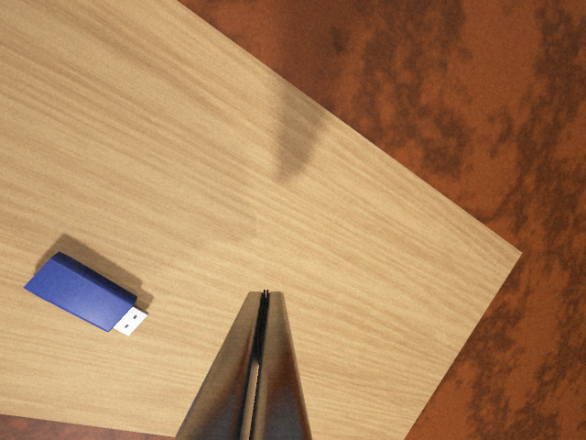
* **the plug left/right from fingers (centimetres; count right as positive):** -8
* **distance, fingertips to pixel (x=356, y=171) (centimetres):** 9
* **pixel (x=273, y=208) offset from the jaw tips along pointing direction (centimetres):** 5
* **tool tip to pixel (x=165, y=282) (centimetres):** 7
